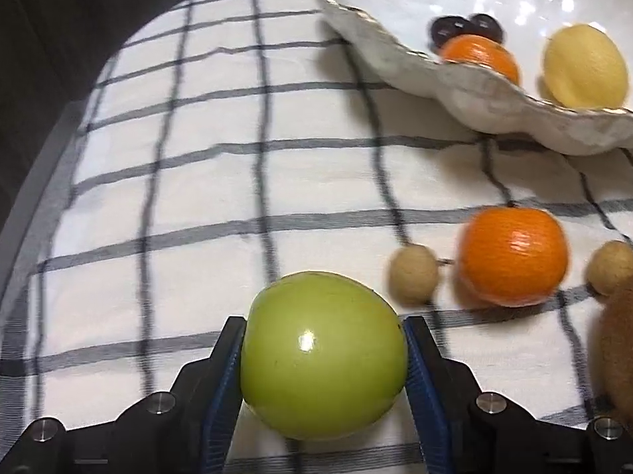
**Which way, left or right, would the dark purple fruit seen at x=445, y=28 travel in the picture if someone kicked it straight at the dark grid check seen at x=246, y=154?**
Left

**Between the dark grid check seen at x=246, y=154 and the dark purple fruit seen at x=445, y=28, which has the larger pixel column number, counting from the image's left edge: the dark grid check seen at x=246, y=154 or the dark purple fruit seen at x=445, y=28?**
The dark purple fruit

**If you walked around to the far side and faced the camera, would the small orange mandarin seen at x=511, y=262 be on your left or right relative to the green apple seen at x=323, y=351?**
Left

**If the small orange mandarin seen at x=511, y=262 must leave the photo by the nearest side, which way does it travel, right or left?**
Right

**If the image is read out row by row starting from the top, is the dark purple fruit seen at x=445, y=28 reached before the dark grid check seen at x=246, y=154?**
Yes

